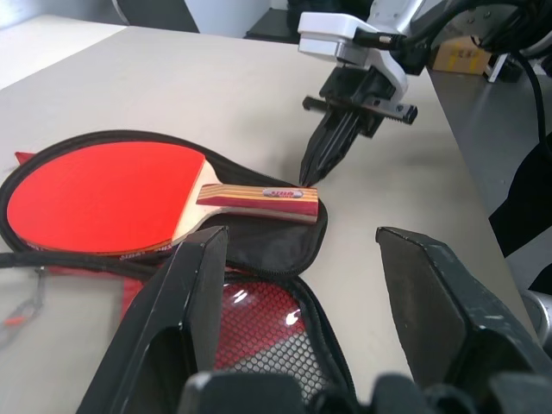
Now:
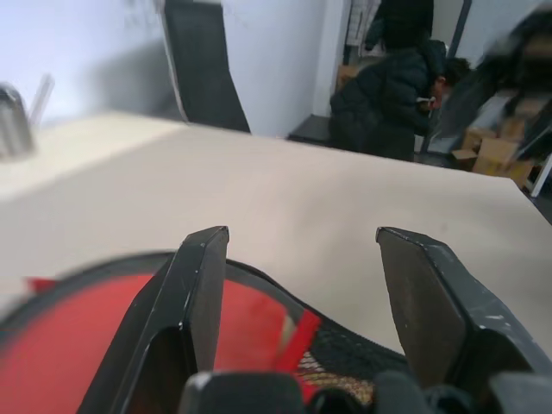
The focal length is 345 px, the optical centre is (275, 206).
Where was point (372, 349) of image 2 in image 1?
[261, 179]
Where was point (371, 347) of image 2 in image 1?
[261, 178]
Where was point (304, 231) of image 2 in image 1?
[228, 112]
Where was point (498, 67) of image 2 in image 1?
out of view
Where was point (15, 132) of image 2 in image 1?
out of view
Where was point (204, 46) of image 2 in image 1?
out of view
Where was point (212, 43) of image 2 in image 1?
out of view
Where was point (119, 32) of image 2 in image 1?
out of view
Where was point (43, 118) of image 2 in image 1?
out of view
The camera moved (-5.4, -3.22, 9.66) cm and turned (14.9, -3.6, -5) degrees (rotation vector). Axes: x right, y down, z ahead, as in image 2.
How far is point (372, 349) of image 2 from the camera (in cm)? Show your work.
In image 1: (261, 179)
Lens distortion: small
With the camera's turn undone = (261, 179) rotated by (-14.9, 3.6, 5) degrees = (281, 269)
Shift in x = 281 - 372 = -91 px
Pixels from centre = 281 - 275 = 6 px
Depth = (focal length × move right - pixels from centre × move ahead) / shift = (345 × (-5.4) - 6 × 9.66) / (-91) = (-1863 - 57.96) / (-91) = -1920.96 / (-91) = 21.1 cm
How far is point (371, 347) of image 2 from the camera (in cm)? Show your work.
In image 1: (261, 178)
Lens distortion: small
With the camera's turn undone = (261, 178) rotated by (-14.9, 3.6, 5) degrees = (281, 268)
Shift in x = 281 - 371 = -90 px
Pixels from centre = 281 - 275 = 6 px
Depth = (focal length × move right - pixels from centre × move ahead) / shift = (345 × (-5.4) - 6 × 9.66) / (-90) = (-1863 - 57.96) / (-90) = -1920.96 / (-90) = 21.3 cm
